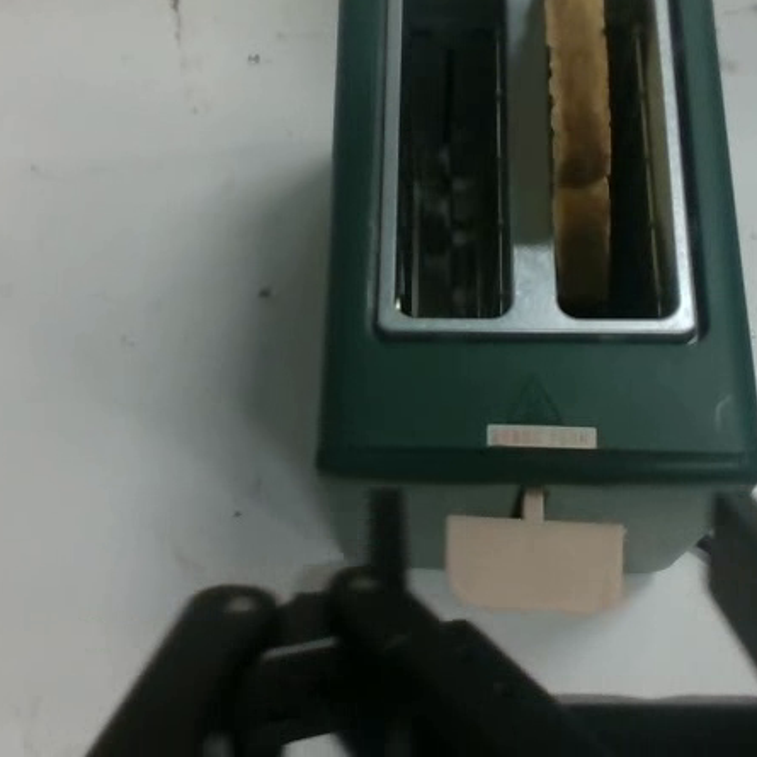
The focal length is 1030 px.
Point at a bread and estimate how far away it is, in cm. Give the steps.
Position in the image: (579, 128)
Edges: (549, 125), (609, 123)
Apparent span = √((609 − 549)² + (125 − 123)²) = 60 px
True span ≈ 1.5 cm
Distance from the camera = focal length × true span ÷ apparent span = 1030 × 1.5 ÷ 60 = 25.8 cm
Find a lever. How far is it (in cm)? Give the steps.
Position in the image: (536, 562)
Edges: (446, 546), (623, 556)
Apparent span = √((623 − 446)² + (556 − 546)²) = 177 px
True span ≈ 5.2 cm
Distance from the camera = focal length × true span ÷ apparent span = 1030 × 5.2 ÷ 177 = 30.3 cm
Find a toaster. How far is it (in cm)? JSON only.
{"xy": [536, 400], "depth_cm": 29.2}
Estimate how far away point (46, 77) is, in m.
0.539
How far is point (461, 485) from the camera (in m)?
0.296
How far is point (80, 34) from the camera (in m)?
0.548
